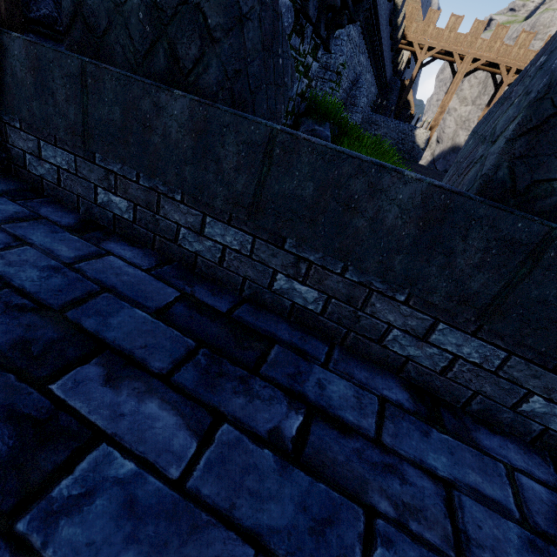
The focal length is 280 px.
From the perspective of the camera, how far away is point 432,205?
1.30 meters

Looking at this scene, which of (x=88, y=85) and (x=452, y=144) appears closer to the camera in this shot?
(x=88, y=85)

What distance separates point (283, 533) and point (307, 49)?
8745 mm

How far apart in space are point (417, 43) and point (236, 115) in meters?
36.2

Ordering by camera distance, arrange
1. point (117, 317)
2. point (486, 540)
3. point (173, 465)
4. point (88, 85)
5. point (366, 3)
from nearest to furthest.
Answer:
point (173, 465) → point (486, 540) → point (117, 317) → point (88, 85) → point (366, 3)

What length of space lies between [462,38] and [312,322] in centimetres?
3670

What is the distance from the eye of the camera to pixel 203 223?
183cm

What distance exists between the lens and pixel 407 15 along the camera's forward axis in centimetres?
2639

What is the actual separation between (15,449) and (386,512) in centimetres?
127

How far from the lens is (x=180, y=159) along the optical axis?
5.62 feet

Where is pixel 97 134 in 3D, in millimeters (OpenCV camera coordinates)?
(-1218, -971, 1878)

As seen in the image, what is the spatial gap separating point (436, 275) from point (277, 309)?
95cm

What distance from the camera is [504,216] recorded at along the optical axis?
3.99ft

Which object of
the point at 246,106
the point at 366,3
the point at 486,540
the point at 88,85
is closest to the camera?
the point at 486,540

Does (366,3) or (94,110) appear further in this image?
(366,3)

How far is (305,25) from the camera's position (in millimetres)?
6238

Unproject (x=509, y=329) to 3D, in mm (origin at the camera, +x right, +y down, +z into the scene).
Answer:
(1135, 250, 1368)

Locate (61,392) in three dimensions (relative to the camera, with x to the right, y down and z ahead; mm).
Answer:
(-809, 423, 1038)

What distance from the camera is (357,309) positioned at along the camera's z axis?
5.37ft

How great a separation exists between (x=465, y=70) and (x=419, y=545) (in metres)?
36.9

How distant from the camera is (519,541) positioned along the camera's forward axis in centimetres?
106

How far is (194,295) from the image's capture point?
5.88ft

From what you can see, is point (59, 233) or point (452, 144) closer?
point (59, 233)
